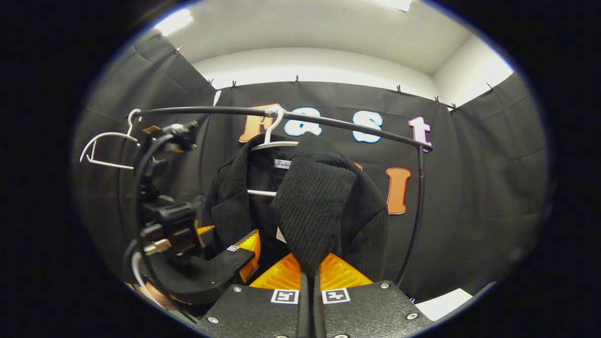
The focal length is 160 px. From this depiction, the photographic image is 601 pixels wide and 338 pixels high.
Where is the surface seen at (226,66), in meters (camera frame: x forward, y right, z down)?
(1.466, -0.955, -1.474)

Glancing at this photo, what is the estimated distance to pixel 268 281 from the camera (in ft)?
0.248

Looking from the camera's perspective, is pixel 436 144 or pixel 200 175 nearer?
pixel 436 144

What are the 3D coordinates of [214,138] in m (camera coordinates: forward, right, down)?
(1.109, -0.678, -0.270)

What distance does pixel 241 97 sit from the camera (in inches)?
47.47

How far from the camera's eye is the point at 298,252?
10.4 cm

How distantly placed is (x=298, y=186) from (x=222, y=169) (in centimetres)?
28.4

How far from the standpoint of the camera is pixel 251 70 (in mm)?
1364

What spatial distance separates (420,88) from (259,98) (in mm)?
1837

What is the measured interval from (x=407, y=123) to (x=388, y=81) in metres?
0.920

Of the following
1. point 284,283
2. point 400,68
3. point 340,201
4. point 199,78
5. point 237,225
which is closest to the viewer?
point 284,283

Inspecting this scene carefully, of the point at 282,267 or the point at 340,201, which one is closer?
the point at 282,267

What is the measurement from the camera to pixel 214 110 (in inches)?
12.52

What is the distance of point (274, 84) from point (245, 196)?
1257 millimetres

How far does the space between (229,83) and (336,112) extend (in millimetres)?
1202

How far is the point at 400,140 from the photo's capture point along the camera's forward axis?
368 mm

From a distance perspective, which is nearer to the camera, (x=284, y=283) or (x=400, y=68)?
(x=284, y=283)

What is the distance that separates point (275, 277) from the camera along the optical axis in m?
0.081

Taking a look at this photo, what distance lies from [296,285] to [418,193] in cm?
41.7

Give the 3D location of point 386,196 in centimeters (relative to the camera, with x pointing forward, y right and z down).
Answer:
(80.9, 49.2, 17.6)

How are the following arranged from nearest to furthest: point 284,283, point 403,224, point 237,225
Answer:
point 284,283 < point 237,225 < point 403,224

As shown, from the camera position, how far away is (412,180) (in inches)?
31.42

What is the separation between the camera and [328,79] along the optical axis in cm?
123.0
